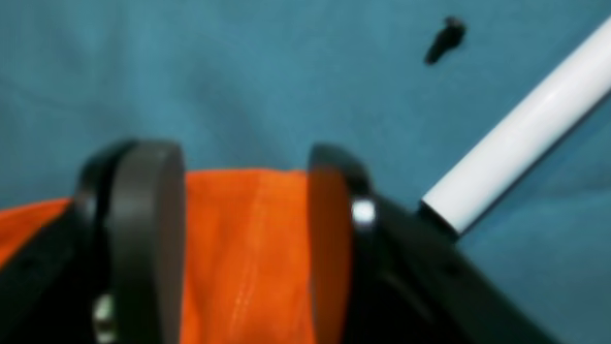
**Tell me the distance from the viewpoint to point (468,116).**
21.4cm from the camera.

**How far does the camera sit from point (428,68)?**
Looks like 22.2cm.

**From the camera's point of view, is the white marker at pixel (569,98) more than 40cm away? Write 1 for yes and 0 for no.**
0

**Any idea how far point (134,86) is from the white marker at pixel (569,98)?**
It's about 17.4cm.

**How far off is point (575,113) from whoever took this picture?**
About 19.8cm from the camera.

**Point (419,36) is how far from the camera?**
Roughly 22.6cm.

